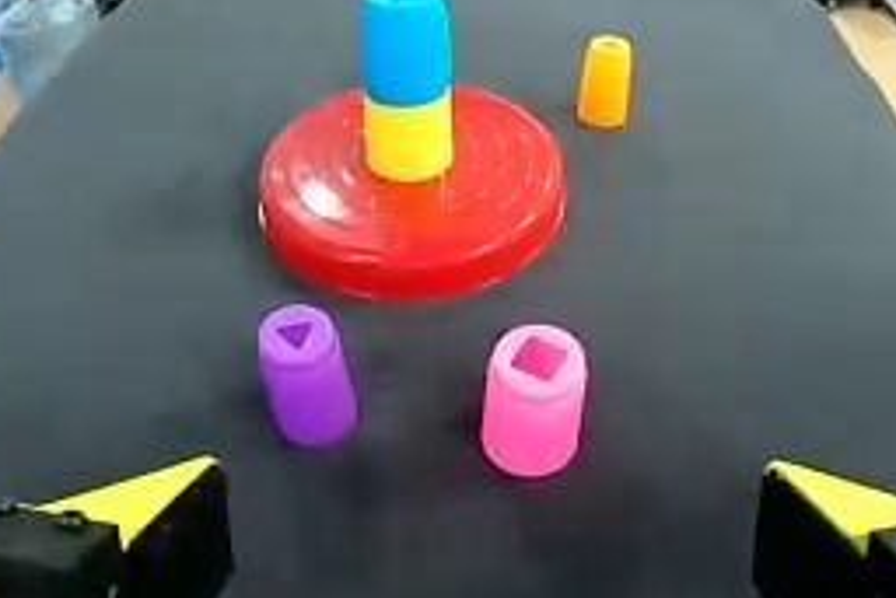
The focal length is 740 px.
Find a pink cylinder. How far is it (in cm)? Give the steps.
Pixel: (533, 403)
Edge pixels: (484, 402), (586, 402)
Size in pixels = 586 - 484 = 102 px
True size: about 3.8 cm
Depth = focal length * true size / size in pixels = 740 * 3.8 / 102 = 27.6 cm
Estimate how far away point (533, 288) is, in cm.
36.9
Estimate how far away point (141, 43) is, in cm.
57.5
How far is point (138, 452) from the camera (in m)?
0.279
